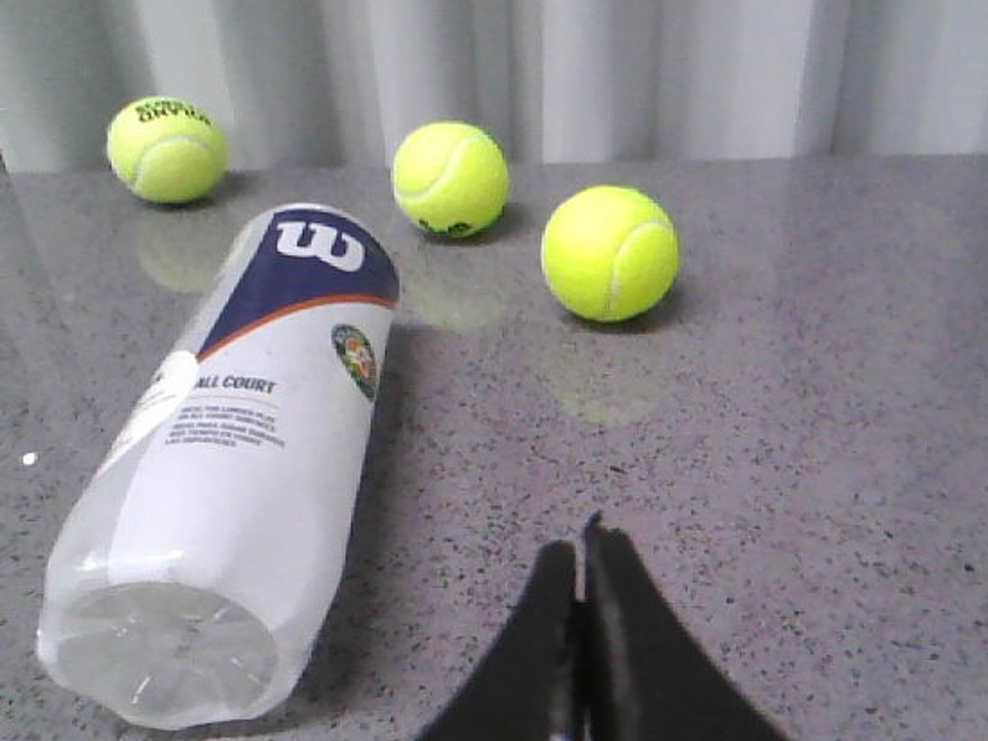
How much reach is still needed along the approach axis to get level with the ball near column 609, row 247?
Something like 30.6 centimeters.

Is the ball near column 609, row 247 positioned to the left or right of the gripper in this frame?
Confirmed: right.

